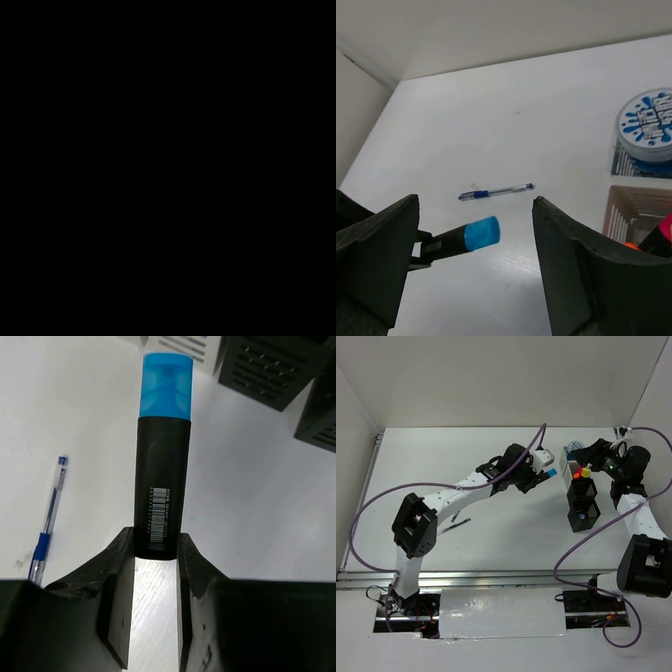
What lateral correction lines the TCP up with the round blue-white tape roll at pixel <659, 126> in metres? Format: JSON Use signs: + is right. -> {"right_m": 0.149}
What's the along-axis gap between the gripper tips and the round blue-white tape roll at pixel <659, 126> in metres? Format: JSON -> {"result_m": 0.089}
